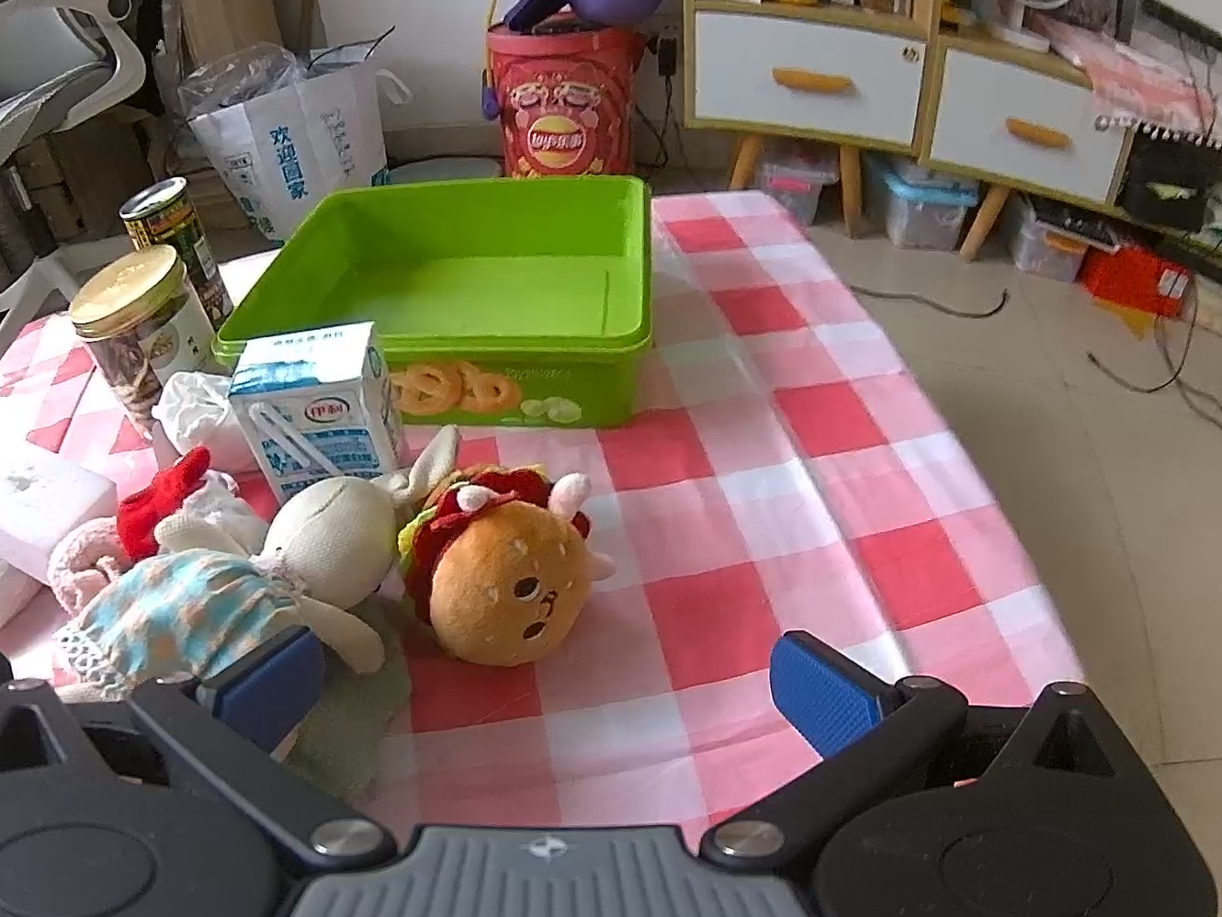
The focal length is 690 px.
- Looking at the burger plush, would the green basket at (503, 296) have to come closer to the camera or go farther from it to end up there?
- closer
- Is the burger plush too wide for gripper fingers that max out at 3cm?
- yes
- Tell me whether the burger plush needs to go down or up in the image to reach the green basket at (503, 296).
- up
